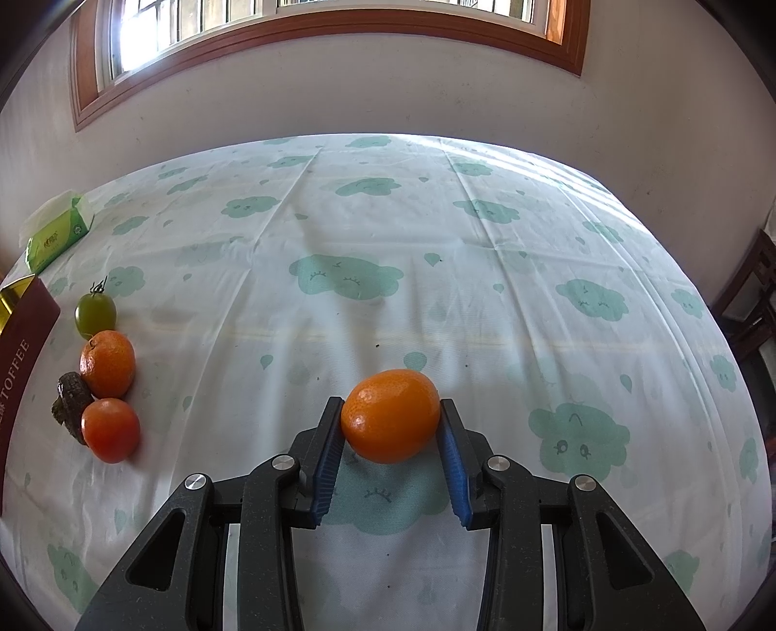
Of the orange and the tablecloth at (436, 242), the one sitting further away is the tablecloth.
The breadth of the orange is about 3.8 cm.
